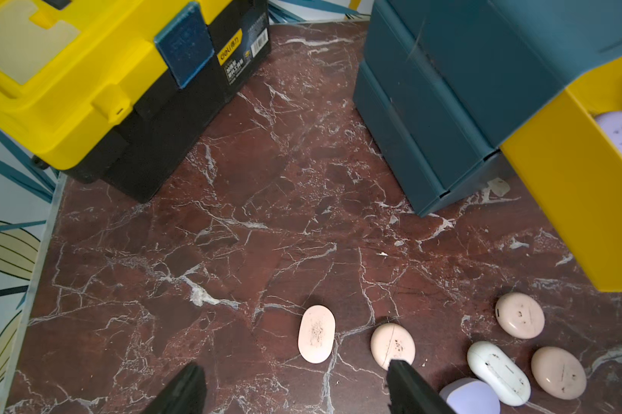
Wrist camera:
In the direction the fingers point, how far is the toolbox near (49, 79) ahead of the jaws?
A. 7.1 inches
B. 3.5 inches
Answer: A
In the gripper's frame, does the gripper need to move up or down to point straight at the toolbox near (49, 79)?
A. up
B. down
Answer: A
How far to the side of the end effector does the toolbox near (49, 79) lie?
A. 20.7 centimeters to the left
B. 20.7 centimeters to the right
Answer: A
